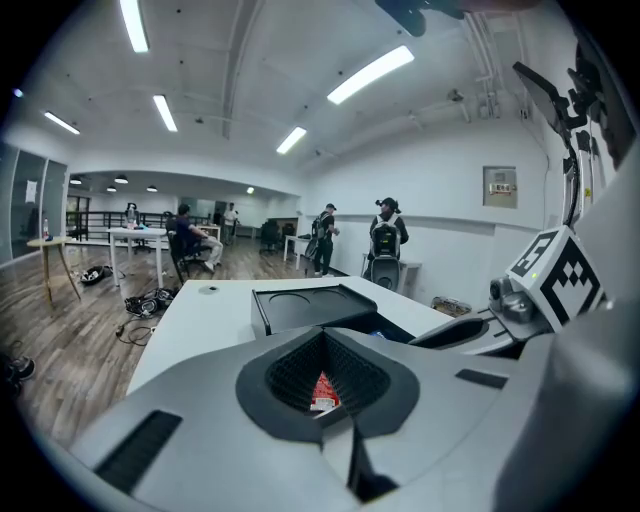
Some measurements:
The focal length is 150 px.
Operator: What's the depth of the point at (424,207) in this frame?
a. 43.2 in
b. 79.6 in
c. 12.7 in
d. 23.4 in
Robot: b
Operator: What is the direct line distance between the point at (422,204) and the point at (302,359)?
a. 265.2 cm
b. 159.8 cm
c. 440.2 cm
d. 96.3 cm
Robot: a
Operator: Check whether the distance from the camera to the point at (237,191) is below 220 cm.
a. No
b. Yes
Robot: a
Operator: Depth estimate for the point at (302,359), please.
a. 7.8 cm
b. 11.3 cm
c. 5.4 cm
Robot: a
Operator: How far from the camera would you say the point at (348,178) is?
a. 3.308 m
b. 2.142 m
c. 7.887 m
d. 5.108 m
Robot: a
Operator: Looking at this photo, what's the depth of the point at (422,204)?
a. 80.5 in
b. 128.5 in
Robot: a
